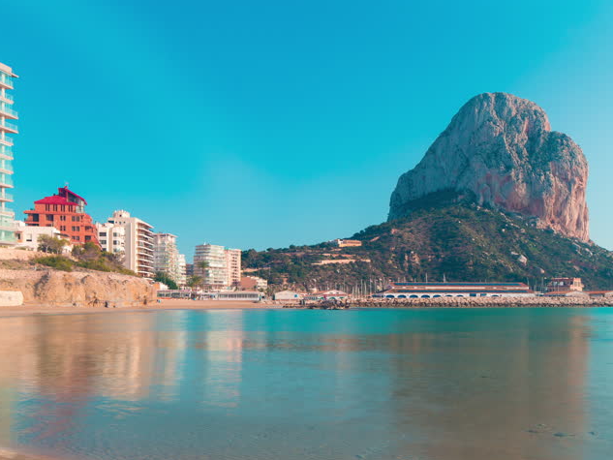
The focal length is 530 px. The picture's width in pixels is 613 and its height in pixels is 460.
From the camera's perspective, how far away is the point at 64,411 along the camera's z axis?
43.0 ft

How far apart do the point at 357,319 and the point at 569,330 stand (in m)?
30.9

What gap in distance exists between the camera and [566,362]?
81.4 feet

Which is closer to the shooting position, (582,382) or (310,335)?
(582,382)

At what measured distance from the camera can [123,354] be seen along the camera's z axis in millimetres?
24790

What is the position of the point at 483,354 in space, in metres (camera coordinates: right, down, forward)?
(9.36, 6.59, 27.72)

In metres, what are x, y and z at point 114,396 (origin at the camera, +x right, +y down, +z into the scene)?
(-5.44, 4.74, 15.10)

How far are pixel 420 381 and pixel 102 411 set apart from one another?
10.9 metres

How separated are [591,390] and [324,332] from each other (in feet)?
97.4

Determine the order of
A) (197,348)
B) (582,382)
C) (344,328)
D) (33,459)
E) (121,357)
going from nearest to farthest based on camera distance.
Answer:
(33,459) < (582,382) < (121,357) < (197,348) < (344,328)

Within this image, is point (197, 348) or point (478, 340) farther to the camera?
point (478, 340)

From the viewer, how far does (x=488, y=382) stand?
18903 mm

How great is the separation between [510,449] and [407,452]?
212 centimetres

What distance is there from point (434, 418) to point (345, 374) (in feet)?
25.1

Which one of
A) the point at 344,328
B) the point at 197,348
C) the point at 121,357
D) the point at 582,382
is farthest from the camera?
the point at 344,328

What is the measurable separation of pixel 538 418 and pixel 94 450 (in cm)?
1045

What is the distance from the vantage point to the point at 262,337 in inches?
1533

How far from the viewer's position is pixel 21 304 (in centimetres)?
6263

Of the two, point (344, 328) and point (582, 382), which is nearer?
point (582, 382)

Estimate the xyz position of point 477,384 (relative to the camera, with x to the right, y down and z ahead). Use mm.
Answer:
(5964, 5386, 18271)

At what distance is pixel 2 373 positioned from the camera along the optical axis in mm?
18301

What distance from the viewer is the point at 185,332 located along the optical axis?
41160 mm

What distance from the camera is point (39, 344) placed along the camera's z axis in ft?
91.3
